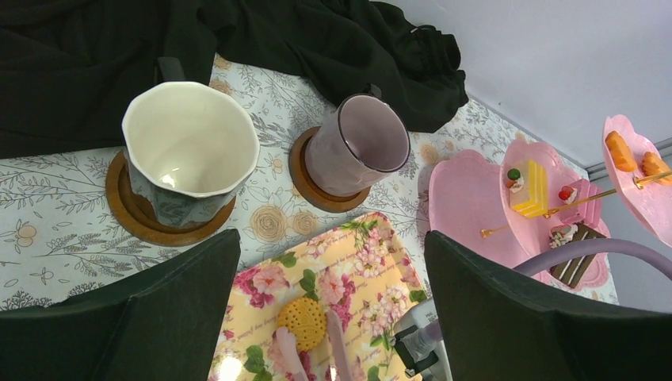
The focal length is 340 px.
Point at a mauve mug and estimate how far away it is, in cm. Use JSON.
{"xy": [341, 150], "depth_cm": 32.3}
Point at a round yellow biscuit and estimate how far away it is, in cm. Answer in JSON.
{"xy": [302, 317], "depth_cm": 32.2}
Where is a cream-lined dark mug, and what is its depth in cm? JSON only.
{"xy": [189, 135], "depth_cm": 27.8}
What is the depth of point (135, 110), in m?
0.21
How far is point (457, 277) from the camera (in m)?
0.11
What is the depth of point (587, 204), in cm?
43.4
